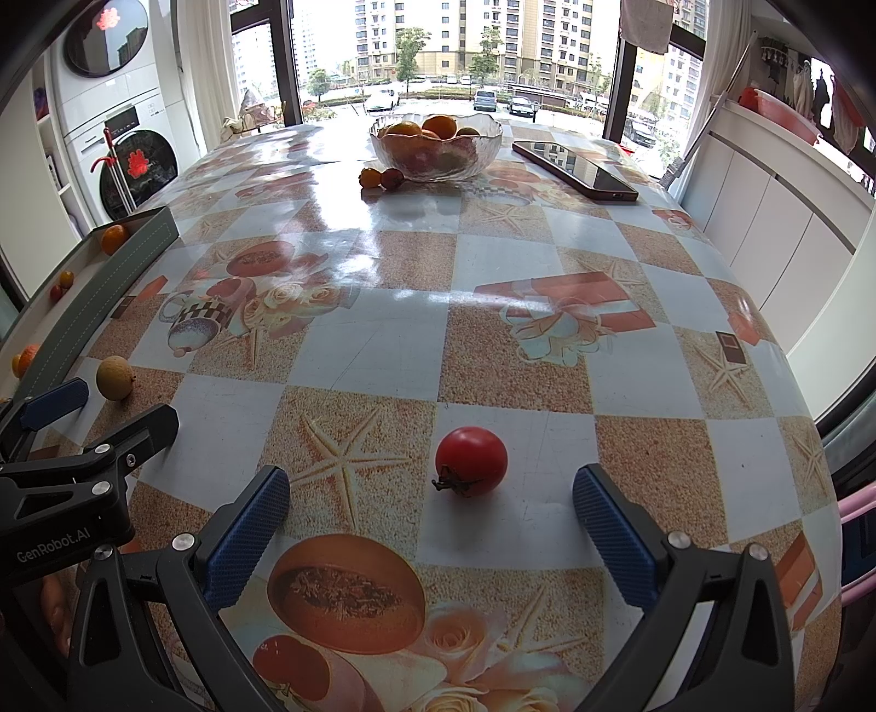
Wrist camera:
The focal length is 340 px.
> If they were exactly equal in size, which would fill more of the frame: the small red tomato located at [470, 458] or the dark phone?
the small red tomato
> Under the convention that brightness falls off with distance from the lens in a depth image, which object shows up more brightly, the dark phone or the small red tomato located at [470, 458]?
the small red tomato
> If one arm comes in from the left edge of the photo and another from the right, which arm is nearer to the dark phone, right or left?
right
